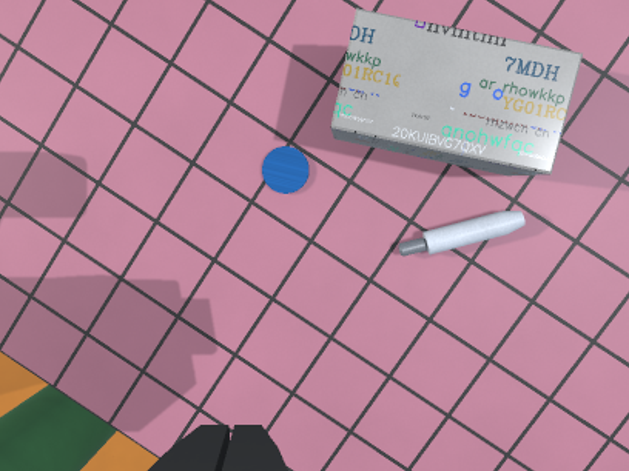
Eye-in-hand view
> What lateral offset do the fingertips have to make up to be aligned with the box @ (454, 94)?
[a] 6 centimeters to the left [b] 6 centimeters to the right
[b]
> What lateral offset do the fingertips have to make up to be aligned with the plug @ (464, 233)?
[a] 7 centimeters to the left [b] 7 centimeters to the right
[b]
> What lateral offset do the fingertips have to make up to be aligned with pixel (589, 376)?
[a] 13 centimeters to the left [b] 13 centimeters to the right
[b]
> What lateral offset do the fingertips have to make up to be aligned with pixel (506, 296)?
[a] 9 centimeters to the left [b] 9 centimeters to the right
[b]
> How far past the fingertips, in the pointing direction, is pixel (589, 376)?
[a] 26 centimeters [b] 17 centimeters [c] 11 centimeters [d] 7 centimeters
[c]
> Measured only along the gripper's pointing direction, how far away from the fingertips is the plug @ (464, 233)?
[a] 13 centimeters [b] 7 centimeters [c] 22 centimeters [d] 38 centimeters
[a]
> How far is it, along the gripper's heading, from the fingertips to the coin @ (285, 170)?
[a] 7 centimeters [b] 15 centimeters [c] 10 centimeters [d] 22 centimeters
[b]
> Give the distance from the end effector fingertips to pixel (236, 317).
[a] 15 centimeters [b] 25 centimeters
[a]
